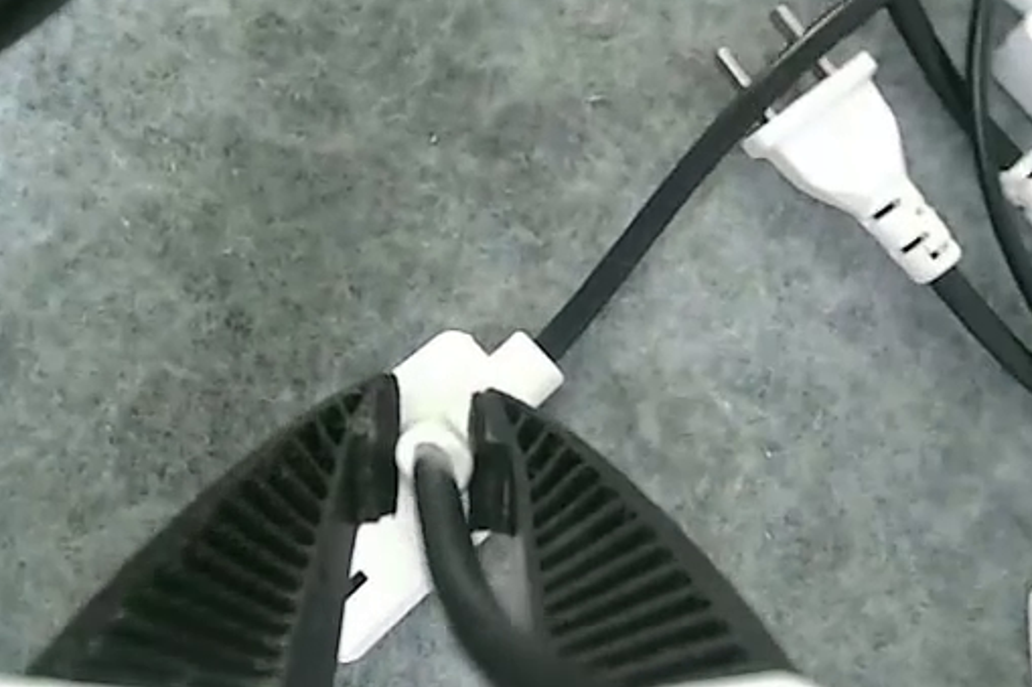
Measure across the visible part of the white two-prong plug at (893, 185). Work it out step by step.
Actual span ~ 3.9 cm
Endpoints: (800, 95), (960, 251)
Span in pixels = sqrt((960 - 800)**2 + (251 - 95)**2) = 223 px
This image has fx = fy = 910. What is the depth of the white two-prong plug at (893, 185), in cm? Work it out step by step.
Depth = focal length * actual span / span in pixels = 910 * 3.9 / 223 = 15.9 cm
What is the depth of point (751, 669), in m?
0.08
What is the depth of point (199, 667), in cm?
8.0
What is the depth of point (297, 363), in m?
0.15
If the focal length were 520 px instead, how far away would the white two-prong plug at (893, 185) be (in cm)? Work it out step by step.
Depth = focal length * actual span / span in pixels = 520 * 3.9 / 223 = 9.1 cm
